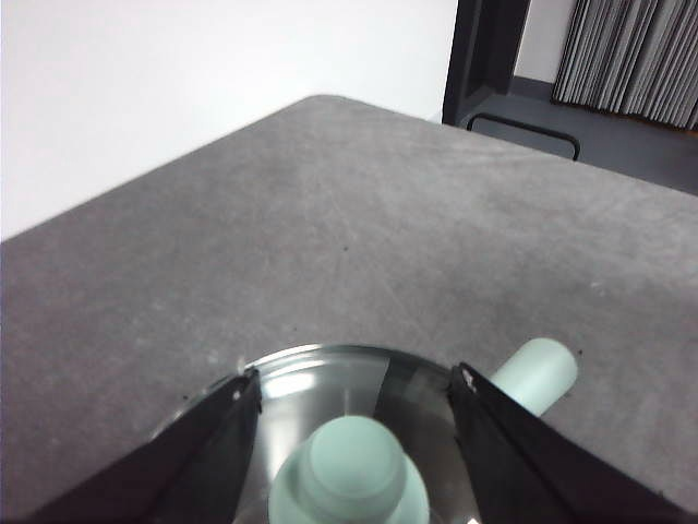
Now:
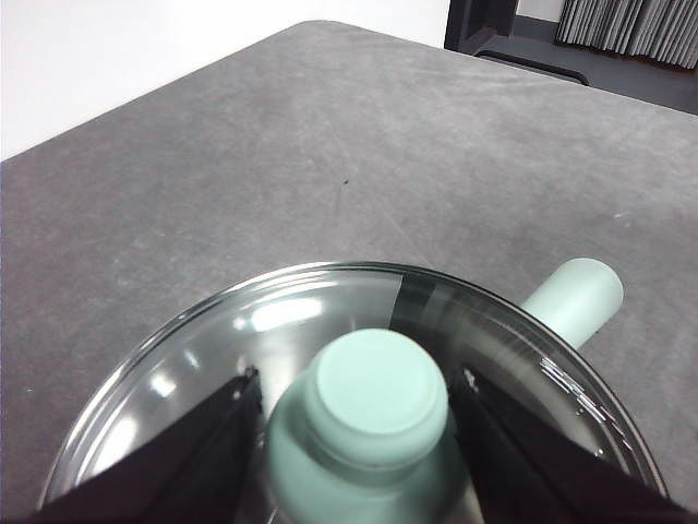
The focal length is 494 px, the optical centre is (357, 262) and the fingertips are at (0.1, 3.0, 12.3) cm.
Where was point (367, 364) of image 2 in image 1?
[349, 446]
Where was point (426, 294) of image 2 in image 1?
[410, 374]
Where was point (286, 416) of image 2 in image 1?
[285, 479]
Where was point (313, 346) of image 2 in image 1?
[311, 415]
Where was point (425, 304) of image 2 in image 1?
[409, 381]
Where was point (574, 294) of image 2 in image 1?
[535, 369]
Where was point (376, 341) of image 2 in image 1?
[358, 427]
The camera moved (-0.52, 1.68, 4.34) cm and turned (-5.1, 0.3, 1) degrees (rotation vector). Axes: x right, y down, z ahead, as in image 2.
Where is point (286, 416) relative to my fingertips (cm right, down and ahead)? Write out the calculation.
Same point in image 1: (285, 479)
Lens distortion: small, but the shift is too small to rely on once the turn is undone
Depth by eye ≈ 11.5 cm
Right of the camera = (x − centre x) × depth / focal length = (286 − 357) × 11.5 / 494 = -1.7 cm
Down from the camera = (y − centre y) × depth / focal length = (416 − 262) × 11.5 / 494 = 3.6 cm
From the fingertips = (right, down, depth) − fingertips = (-1.7, 3.6, 11.5) − (0.1, 3.0, 12.3) = (-1.8, 0.6, -0.8) cm
Would the fingertips close on that exact spot? yes
